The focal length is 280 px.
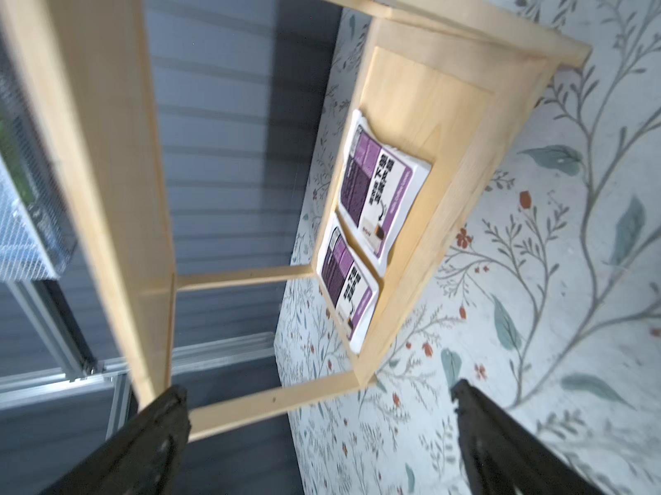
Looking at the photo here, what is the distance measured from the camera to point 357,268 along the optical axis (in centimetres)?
29.9

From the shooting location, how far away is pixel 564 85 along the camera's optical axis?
14.8 cm

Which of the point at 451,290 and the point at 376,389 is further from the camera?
the point at 376,389

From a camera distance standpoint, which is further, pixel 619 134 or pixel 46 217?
pixel 46 217

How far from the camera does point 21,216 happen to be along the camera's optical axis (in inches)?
11.62

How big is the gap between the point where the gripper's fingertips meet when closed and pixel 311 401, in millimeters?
215

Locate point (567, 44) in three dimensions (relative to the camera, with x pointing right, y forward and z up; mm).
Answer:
(108, 128, 87)

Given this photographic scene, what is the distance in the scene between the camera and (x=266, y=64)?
0.409 m

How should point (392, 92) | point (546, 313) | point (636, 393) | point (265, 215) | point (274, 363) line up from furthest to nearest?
point (274, 363)
point (265, 215)
point (392, 92)
point (546, 313)
point (636, 393)

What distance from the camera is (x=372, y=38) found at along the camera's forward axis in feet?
0.868

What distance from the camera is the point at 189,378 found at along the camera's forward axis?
734 millimetres

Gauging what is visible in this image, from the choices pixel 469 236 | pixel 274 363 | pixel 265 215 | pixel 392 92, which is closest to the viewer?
pixel 469 236

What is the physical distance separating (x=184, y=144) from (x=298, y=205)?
0.765ft

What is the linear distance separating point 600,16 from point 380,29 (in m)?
0.173

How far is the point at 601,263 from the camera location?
13.9cm

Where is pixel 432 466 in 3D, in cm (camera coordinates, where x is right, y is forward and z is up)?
(8.9, 24.8, -17.9)

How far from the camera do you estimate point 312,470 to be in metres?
0.558

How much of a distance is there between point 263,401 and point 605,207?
289 mm

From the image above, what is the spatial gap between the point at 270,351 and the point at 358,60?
0.739 m

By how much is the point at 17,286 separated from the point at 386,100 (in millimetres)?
625

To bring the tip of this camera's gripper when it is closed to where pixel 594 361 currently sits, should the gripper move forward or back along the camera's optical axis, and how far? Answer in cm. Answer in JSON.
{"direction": "forward", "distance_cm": 4.7}

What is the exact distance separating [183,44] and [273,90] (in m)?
0.130

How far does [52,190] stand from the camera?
0.322 metres

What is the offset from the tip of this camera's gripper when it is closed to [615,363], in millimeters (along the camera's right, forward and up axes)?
(137, 40, -2)

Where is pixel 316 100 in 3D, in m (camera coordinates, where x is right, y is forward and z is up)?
(-0.025, 0.468, 0.233)

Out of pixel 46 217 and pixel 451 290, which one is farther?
pixel 46 217

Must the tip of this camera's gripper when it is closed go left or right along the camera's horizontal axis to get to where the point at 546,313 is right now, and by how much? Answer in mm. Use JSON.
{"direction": "right", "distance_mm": 125}
